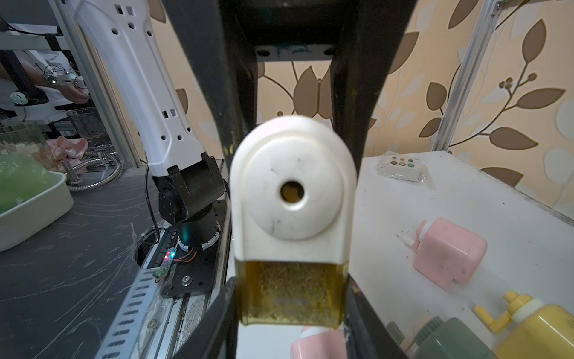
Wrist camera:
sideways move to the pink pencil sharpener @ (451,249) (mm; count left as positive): -215
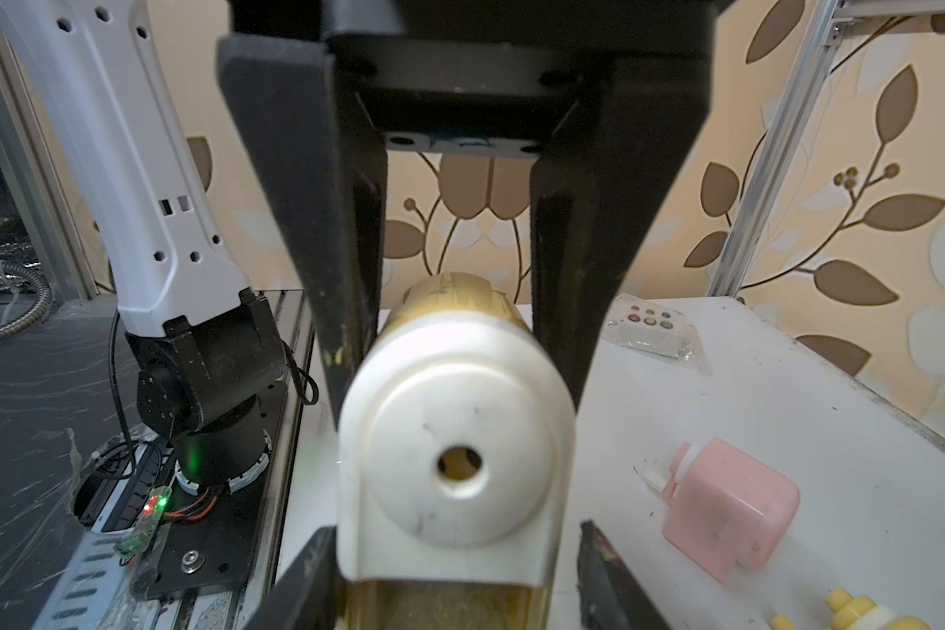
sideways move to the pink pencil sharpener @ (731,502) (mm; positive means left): -188
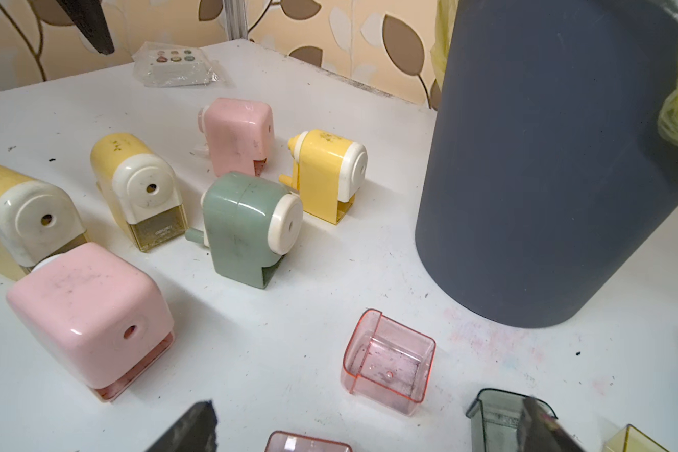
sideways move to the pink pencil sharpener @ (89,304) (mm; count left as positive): 165
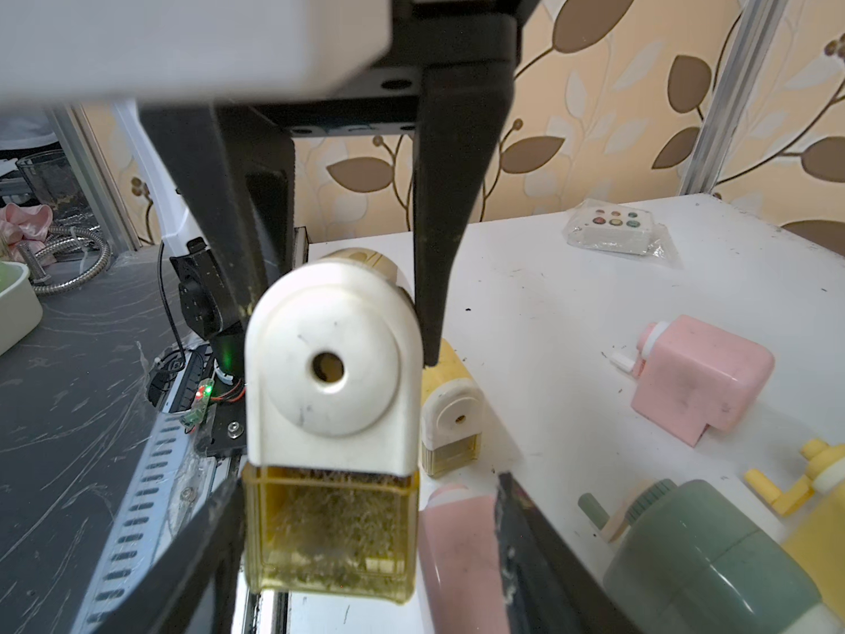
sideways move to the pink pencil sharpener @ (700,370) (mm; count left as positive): -240
